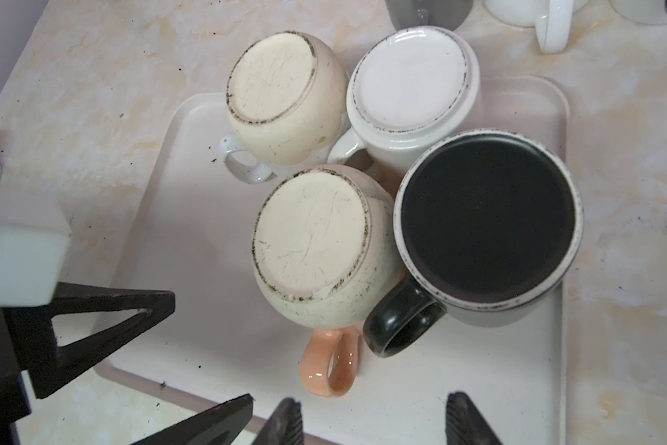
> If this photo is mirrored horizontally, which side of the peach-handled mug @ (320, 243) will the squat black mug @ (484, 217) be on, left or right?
Left
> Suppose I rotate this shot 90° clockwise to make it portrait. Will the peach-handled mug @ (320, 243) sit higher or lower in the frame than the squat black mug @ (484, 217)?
Higher
